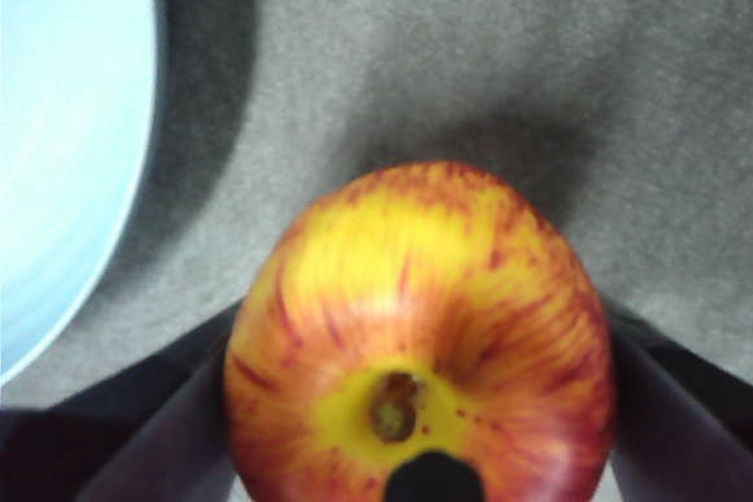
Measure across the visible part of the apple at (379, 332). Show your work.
Actual size ≈ 6.0 cm
Edges: (232, 332), (608, 332)
Size in pixels = 608 - 232 = 376 px
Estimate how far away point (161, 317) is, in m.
0.156
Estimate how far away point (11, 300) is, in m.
0.148
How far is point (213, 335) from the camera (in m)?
0.104
